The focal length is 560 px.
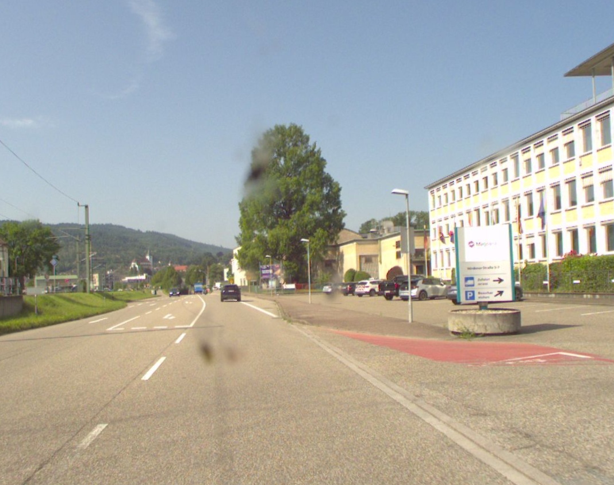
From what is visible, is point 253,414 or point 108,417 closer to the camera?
point 108,417

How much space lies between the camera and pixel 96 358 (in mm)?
11605

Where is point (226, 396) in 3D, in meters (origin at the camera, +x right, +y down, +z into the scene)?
(-1.16, 2.09, 7.46)

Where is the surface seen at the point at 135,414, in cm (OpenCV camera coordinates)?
(-207, 203, 630)

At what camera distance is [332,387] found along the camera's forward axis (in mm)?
8317

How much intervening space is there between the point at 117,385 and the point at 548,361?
24.2 feet

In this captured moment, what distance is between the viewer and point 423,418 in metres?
6.56

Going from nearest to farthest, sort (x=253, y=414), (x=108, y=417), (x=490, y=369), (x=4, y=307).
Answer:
(x=108, y=417), (x=253, y=414), (x=490, y=369), (x=4, y=307)

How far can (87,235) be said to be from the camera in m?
60.5

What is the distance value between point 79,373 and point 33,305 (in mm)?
23817

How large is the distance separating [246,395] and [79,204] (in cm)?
5894

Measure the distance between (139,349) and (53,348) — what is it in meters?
2.76

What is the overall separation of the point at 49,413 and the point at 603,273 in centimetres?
3440

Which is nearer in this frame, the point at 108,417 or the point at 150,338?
the point at 108,417

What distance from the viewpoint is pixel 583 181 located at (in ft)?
133

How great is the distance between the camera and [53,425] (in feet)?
18.9

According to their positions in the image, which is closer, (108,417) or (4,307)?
(108,417)

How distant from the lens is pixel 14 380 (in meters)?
8.67

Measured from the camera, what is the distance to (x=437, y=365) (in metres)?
10.2

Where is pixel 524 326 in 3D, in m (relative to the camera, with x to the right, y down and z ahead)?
(6.27, 2.54, 17.78)

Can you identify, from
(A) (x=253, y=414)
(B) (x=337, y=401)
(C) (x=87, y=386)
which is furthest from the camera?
(C) (x=87, y=386)

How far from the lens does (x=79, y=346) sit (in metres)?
14.1

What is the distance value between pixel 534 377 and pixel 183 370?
570 centimetres
